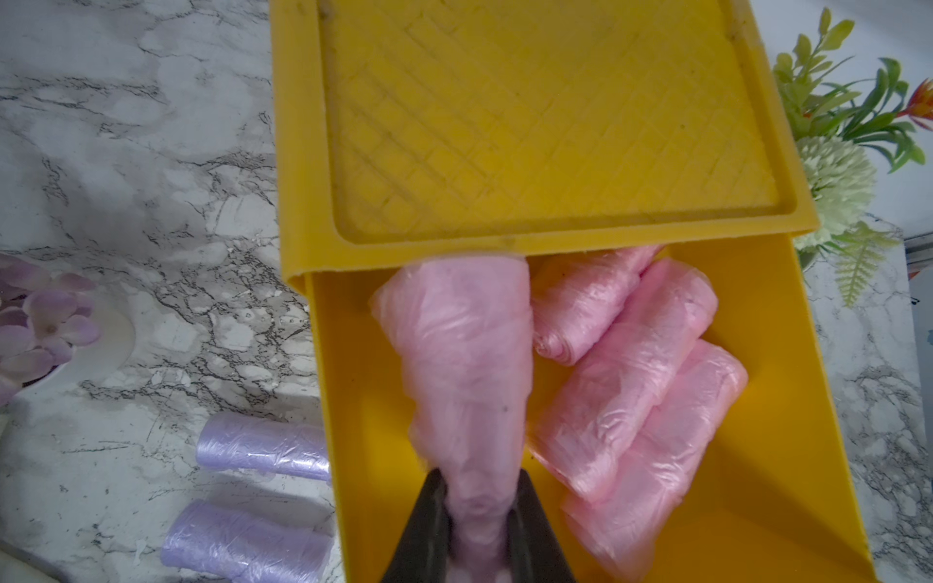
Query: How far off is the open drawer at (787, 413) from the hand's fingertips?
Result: About 14.5cm.
